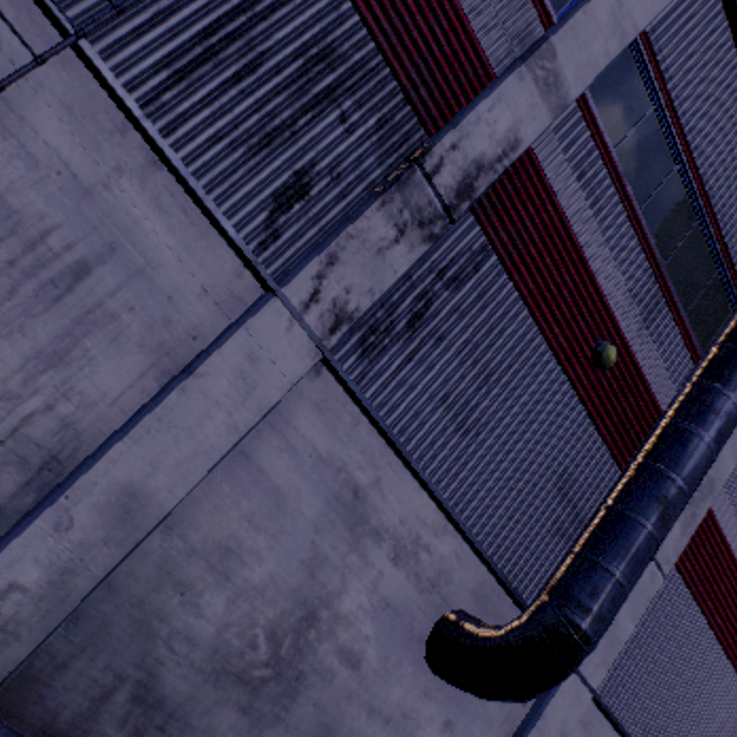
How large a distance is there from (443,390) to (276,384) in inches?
103

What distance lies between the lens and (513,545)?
404 inches

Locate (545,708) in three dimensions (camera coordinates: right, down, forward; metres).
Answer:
(2.88, 5.52, 10.69)

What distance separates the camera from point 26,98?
6394 mm

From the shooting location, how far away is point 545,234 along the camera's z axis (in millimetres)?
10054

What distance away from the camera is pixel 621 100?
10.9m

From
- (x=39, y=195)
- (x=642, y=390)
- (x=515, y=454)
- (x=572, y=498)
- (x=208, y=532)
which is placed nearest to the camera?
(x=39, y=195)

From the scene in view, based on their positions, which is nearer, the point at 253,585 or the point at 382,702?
the point at 253,585

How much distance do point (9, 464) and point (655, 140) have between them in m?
10.7

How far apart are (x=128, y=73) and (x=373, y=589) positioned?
6.64 metres

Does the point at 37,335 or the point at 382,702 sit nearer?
the point at 37,335

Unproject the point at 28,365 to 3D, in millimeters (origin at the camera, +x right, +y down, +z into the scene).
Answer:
(-3190, -19, 6562)

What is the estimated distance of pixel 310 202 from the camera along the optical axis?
314 inches

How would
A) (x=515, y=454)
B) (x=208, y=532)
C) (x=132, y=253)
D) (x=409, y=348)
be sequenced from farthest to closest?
(x=515, y=454), (x=409, y=348), (x=208, y=532), (x=132, y=253)

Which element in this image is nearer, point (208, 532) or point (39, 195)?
point (39, 195)

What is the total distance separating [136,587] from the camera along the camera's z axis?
726cm

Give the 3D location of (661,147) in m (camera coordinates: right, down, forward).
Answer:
(5.07, -3.79, 11.55)

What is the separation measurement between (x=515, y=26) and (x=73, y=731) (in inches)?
400

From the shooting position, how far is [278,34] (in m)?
7.61

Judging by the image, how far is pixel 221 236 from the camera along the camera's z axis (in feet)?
24.4

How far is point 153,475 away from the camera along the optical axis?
7.05m

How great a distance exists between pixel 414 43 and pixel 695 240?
6861mm

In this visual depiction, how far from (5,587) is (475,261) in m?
6.70
